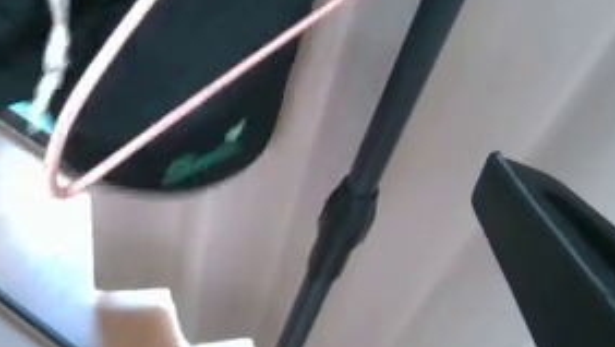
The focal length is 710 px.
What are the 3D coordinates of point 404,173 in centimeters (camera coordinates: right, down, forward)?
(9.3, 0.0, 75.8)

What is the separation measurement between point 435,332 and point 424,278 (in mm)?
89

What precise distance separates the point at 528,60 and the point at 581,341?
21.85 inches

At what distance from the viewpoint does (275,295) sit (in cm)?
113.7

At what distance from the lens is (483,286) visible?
86.5cm

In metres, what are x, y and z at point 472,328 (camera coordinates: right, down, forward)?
(0.191, 0.187, 0.897)

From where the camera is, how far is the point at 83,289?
1268 millimetres

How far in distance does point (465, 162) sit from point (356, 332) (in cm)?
36.8

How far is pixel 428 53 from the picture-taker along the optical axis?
37.4 cm

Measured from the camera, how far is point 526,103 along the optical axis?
0.695 meters

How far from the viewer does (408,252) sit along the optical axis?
0.883m

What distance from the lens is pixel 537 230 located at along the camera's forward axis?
0.136 metres

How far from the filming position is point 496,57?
644 millimetres

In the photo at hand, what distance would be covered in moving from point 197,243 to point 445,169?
1.445ft

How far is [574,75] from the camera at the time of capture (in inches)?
25.88

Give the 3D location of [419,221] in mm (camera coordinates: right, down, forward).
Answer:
(119, 53, 830)
